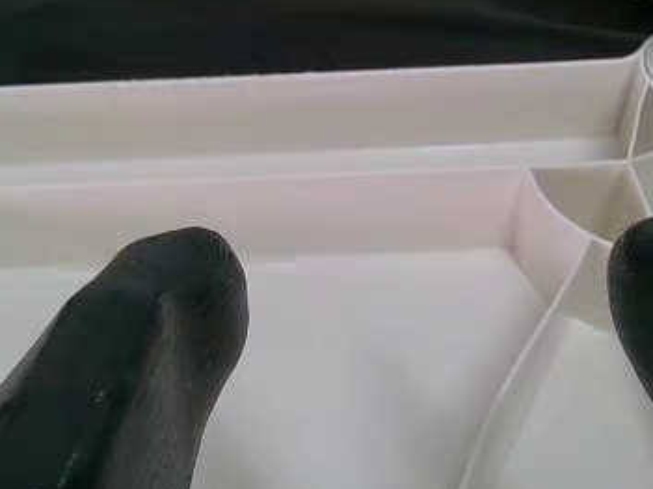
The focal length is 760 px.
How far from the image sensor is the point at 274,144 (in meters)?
0.259

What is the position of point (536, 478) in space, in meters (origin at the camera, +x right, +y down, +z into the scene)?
(0.049, 0.055, 0.176)

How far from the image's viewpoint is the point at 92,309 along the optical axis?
0.075 meters

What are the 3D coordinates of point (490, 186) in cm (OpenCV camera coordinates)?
(4.8, -1.7, 21.6)

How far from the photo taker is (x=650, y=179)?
223 millimetres

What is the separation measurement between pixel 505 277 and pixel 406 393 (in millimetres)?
49

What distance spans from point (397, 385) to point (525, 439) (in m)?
0.035

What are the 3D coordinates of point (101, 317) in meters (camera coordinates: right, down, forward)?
(-0.021, 0.007, 0.073)

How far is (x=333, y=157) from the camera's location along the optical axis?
25.9 centimetres

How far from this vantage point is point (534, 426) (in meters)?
0.186

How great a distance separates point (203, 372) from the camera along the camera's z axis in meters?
0.087

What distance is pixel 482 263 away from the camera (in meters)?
0.225

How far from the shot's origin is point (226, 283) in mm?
92

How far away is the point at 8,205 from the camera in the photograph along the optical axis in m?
0.218
